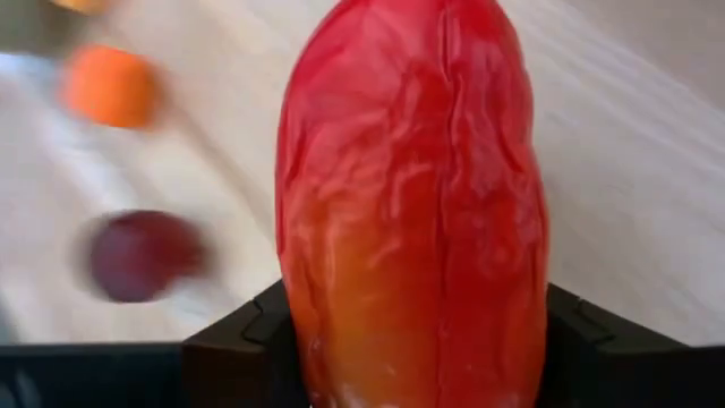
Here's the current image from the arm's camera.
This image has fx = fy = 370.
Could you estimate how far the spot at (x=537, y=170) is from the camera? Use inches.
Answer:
2.6 in
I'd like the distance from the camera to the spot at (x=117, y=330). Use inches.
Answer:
9.2 in
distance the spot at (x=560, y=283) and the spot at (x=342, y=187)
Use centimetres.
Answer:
10.8 cm
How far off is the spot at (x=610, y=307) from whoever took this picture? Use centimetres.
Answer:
12.6 cm
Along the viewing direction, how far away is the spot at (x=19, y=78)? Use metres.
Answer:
0.265 m
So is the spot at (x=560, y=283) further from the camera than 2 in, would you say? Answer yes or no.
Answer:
Yes
